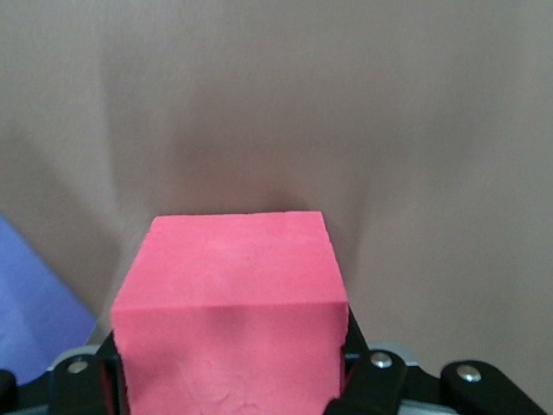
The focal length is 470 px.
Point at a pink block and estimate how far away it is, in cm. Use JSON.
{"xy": [229, 311], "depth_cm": 11.5}
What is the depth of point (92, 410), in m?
0.089
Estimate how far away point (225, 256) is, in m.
0.139
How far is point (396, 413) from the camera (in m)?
0.096
